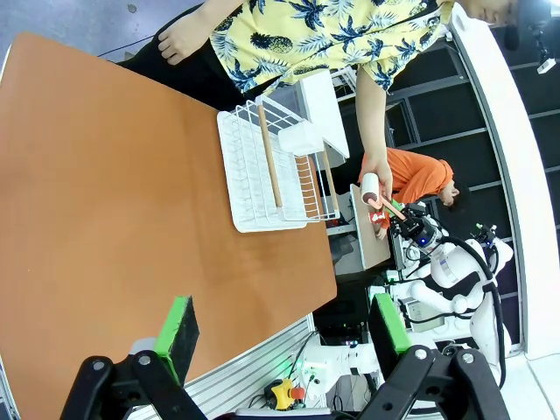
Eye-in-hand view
In the real scene, the spot at column 461, row 48 and the spot at column 491, row 58 are separated by 0.44 m, point to point.
Measured from the camera, the spot at column 491, row 58 is 3.05 m away.
The depth at the spot at column 246, row 188 is 0.82 m.
Seen from the camera, the spot at column 373, row 247 lies at a depth of 2.27 m.
The distance from the camera to the spot at column 359, row 289 comes out to 2.32 m.
